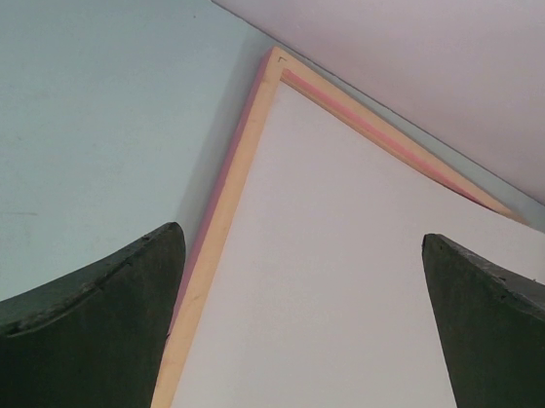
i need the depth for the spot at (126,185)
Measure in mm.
288 mm

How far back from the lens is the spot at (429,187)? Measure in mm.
450 mm

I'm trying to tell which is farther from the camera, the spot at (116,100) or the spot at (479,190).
The spot at (479,190)

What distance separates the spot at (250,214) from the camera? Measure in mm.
331 mm

